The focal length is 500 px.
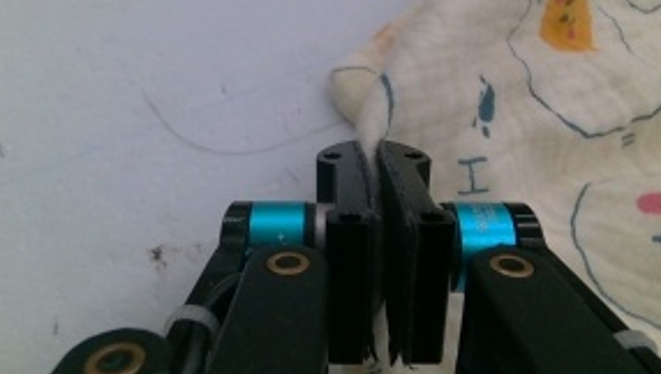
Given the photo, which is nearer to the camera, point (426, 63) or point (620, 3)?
point (426, 63)

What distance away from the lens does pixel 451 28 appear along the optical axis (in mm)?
146

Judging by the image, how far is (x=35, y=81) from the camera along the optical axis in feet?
0.505

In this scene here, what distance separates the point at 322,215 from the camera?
8.5 centimetres

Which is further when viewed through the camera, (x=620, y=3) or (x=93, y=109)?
(x=620, y=3)

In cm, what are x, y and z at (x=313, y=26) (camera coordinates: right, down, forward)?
(-0.7, -6.0, 18.3)

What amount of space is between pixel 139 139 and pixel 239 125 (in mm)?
30

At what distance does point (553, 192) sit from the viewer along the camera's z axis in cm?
13.7

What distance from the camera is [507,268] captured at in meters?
0.074

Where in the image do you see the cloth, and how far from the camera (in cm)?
(639, 93), 15.5 cm

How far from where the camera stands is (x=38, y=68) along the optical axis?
157 millimetres

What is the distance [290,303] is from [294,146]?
92mm

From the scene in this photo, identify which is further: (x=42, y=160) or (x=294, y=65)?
(x=294, y=65)

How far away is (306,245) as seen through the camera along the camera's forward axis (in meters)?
0.083

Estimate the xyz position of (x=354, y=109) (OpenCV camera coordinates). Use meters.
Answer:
(0.007, -0.024, 0.155)

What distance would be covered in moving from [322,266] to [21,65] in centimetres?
14.0

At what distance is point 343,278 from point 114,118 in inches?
4.04

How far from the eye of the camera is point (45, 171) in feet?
0.450
